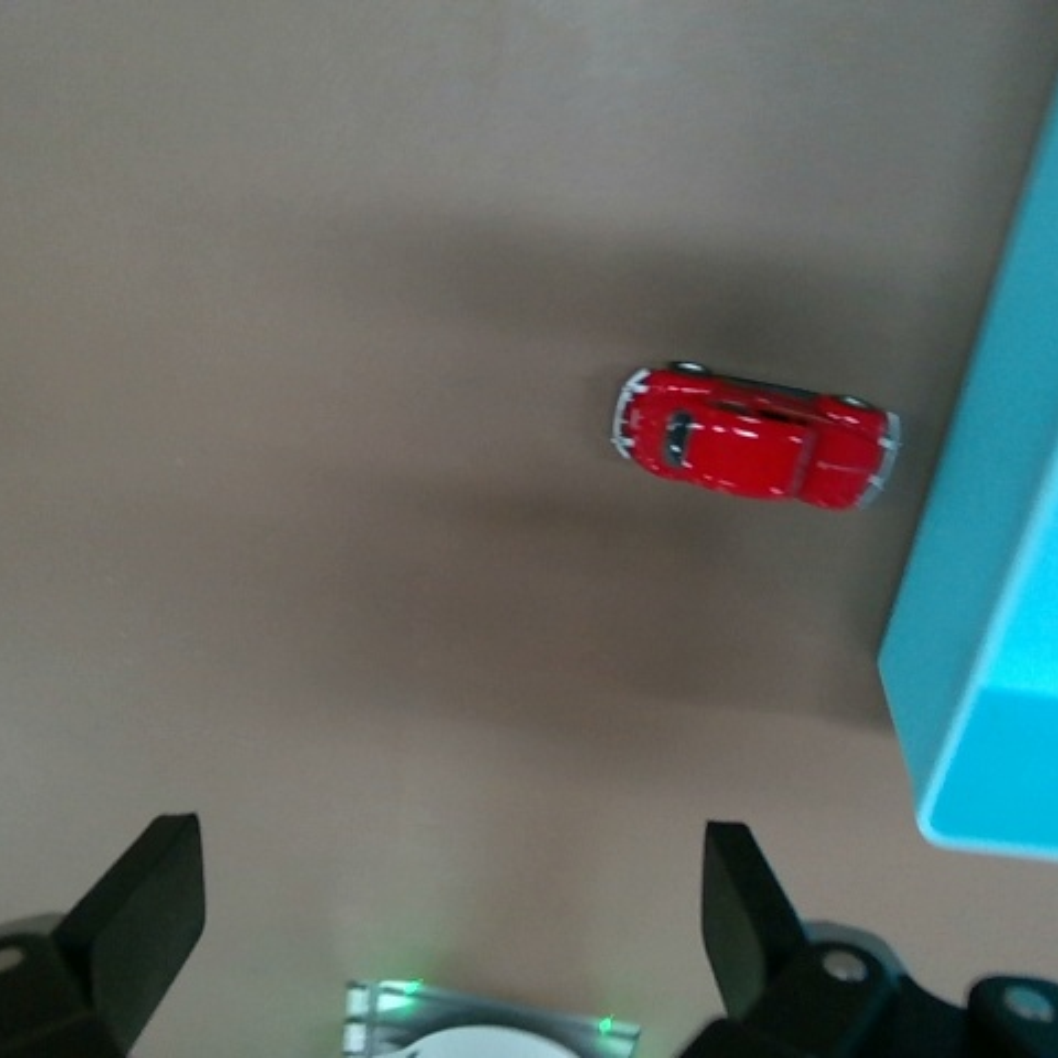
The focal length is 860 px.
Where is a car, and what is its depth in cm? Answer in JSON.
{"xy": [704, 428], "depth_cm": 32.8}
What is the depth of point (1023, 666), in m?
0.411
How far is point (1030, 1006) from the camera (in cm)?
9.4
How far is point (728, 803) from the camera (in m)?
0.463
